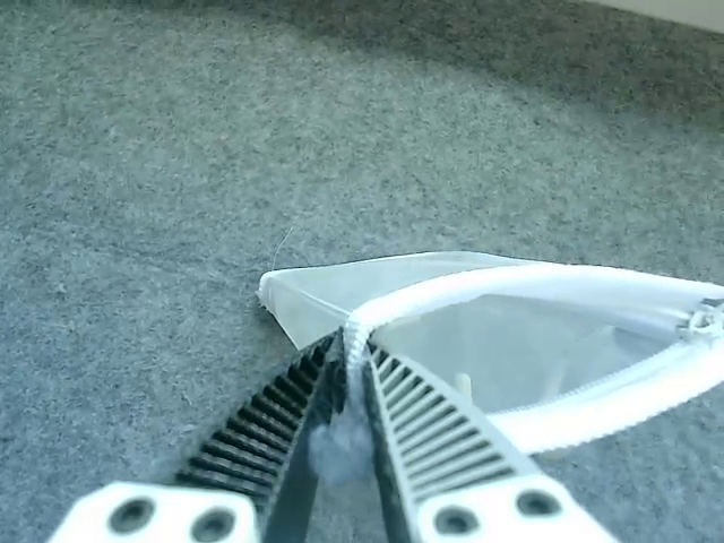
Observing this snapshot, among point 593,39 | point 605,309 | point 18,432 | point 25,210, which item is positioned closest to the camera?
point 605,309

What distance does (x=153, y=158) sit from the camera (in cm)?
36.8

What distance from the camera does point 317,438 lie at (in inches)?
3.87

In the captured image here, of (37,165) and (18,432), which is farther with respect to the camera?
(37,165)

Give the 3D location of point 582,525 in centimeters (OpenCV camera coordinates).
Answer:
(3.0, 3.5, 7.1)

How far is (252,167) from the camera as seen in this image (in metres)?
0.374

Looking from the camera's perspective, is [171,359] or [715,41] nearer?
[171,359]

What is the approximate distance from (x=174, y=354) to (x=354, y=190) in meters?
0.168

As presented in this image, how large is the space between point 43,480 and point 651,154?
48.4 centimetres

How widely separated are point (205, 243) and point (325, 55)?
191 millimetres

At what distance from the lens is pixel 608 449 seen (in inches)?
12.74

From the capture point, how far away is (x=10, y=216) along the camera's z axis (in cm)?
34.0

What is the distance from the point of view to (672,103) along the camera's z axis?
44.4 centimetres

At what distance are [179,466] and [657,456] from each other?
1.096ft

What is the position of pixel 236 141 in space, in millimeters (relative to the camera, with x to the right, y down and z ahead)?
(-95, -99, 381)

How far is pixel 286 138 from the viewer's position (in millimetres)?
387

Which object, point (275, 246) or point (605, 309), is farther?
point (275, 246)

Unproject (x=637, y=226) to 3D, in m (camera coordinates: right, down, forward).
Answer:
(0.208, -0.036, 0.390)

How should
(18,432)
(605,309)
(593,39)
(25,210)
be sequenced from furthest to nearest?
1. (593,39)
2. (25,210)
3. (18,432)
4. (605,309)

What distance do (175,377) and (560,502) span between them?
28.0 cm

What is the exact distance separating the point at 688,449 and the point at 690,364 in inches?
9.85

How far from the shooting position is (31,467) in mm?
287

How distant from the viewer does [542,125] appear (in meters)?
0.418
